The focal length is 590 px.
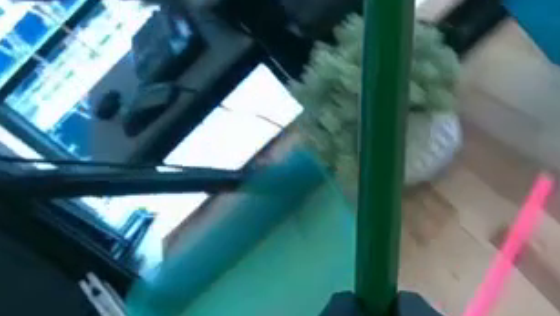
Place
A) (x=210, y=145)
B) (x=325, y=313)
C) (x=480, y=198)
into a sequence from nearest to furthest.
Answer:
1. (x=325, y=313)
2. (x=480, y=198)
3. (x=210, y=145)

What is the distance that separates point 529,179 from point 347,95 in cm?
15.8

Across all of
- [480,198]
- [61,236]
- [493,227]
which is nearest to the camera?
[493,227]

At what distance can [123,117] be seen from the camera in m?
1.078

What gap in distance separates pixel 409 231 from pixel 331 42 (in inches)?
7.56

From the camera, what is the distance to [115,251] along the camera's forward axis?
26.03 inches

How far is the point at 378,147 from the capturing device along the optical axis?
0.307ft

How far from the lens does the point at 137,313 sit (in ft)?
2.021

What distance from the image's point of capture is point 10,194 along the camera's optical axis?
0.576 metres

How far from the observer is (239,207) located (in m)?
0.622

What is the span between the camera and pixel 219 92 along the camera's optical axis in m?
0.969

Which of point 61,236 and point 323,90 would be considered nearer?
point 323,90

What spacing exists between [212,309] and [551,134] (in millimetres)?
372

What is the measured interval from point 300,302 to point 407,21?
463 mm

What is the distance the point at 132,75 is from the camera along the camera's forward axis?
1190 millimetres

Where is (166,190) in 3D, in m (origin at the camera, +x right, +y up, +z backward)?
(-0.113, -0.034, -0.608)

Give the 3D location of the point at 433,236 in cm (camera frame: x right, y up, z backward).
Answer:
(12.8, -6.5, -48.0)

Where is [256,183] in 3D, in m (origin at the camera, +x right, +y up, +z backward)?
(-0.023, -0.027, -0.615)

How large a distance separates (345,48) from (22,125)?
3514 mm

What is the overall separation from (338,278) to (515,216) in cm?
16.2

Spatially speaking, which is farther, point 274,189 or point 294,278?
point 274,189

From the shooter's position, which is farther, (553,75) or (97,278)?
(97,278)

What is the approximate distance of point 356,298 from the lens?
99mm
